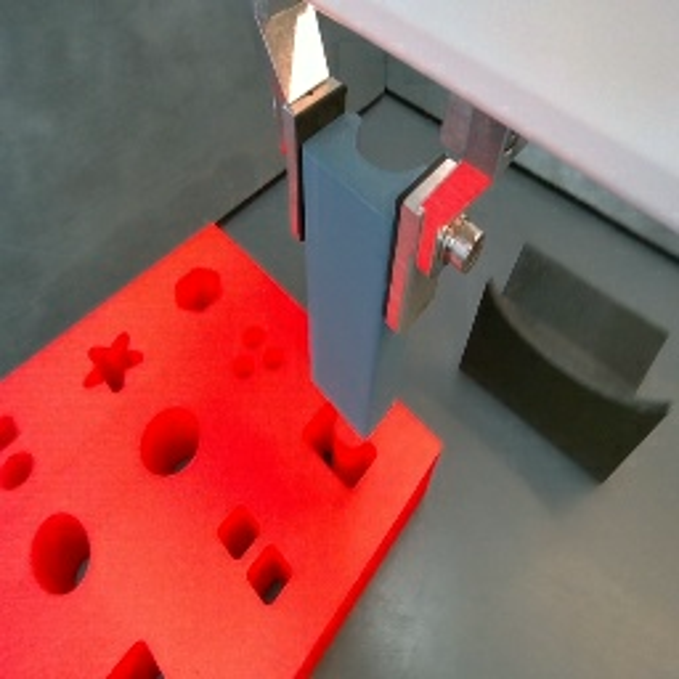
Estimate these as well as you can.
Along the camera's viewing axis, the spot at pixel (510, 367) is 30 cm out.
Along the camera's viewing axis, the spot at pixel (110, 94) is 35 cm out.
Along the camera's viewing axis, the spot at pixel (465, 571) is 26 cm out.
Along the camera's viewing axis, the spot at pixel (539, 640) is 25 cm out.
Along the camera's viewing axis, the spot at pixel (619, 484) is 29 cm out.
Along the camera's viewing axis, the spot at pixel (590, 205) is 44 cm out.
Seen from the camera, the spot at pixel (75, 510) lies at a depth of 23 cm.
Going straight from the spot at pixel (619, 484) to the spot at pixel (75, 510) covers 35 cm.
